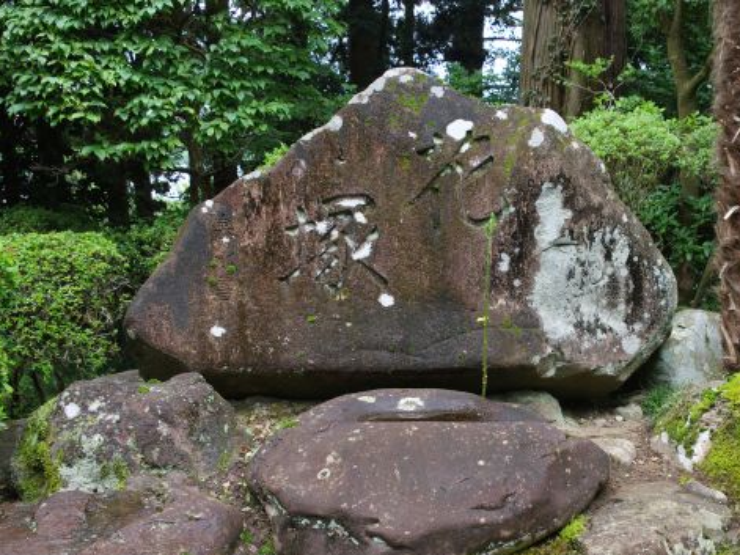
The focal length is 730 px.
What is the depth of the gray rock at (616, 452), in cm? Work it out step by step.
Endpoints: (592, 439), (635, 458)
Actual span ≈ 33.0 cm
Apparent span = sqrt((635 - 592)^2 + (458 - 439)^2) = 47 px
Distance from the camera = focal length * actual span / apparent span = 730 * 33.0 / 47 = 512.6 cm
